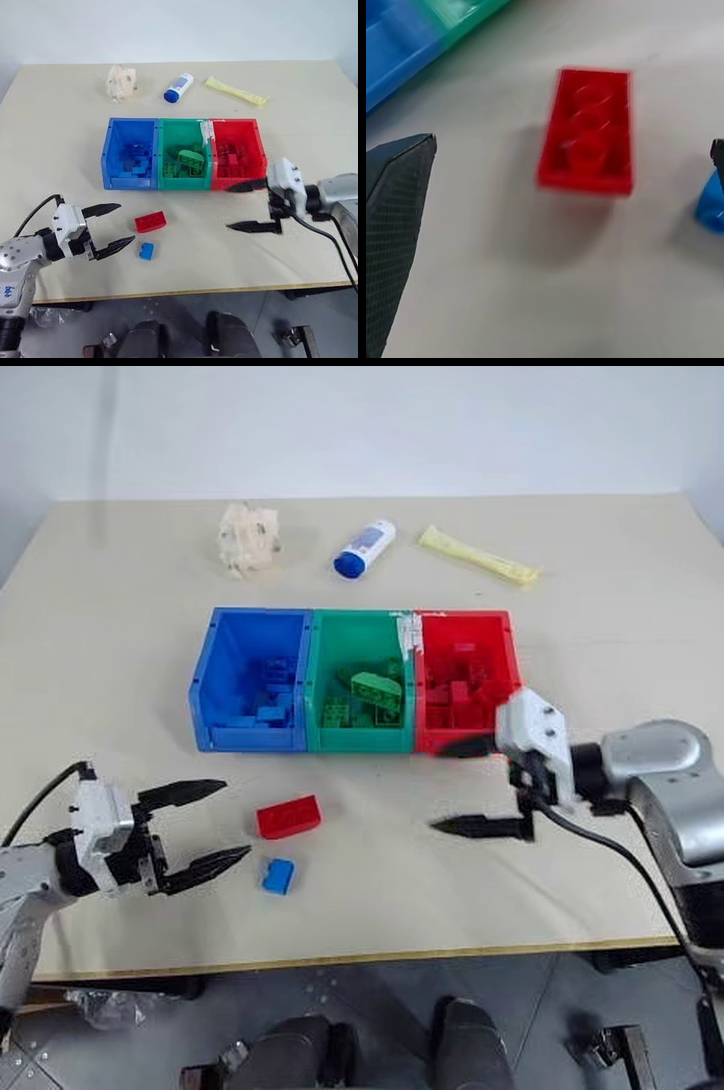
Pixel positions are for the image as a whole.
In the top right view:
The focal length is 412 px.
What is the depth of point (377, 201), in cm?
6.8
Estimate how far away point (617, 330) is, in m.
0.117
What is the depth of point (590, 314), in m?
0.122
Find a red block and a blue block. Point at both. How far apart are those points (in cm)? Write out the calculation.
Red block: pixel (589, 131), depth ≈ 15.2 cm
Blue block: pixel (713, 202), depth ≈ 13.5 cm
Gap across the image ≈ 4.6 cm
Depth gap = 15.2 - 13.5 = 1.7 cm
Total distance = sqrt(gap across the image^2 + depth gap^2) = sqrt(4.6^2 + 1.7^2) = 4.9 cm
